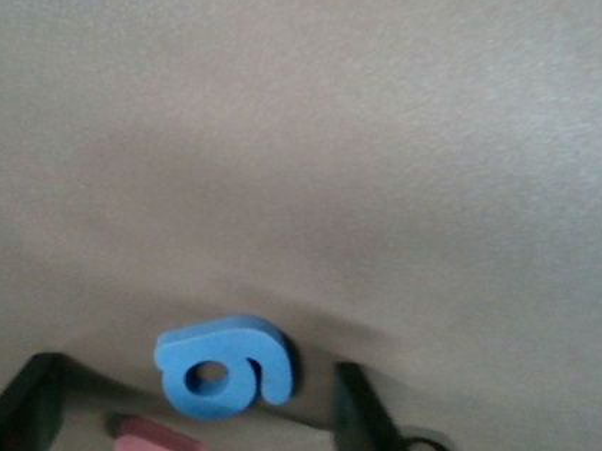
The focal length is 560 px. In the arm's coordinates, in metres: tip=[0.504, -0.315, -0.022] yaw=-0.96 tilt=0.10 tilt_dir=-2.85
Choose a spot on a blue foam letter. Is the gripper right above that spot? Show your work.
Blue foam letter: at (244, 342)
Going straight down, the gripper lands at: (196, 393)
Gap right in the image ≈ 0.015 m
Gap up in the image ≈ 0.027 m
Image right, in the arm's axes = (cos(yaw), sin(yaw)) = (cos(-0.96), sin(-0.96)) = (0.574, -0.819)
Image up, in the arm's axes = (-sin(yaw), cos(yaw)) = (0.819, 0.574)
Move = gap right × image right + gap up × image up = 0.015 × (0.574, -0.819) + 0.027 × (0.819, 0.574) = (0.031, 0.003) m
New position = tip + move = (0.504, -0.315) + (0.031, 0.003) = (0.535, -0.312) m
Distance to move = √(0.031² + 0.003²) = 0.031 m
Lined up (within 0.02 m)? 0.031 ≥ 0.02, so no
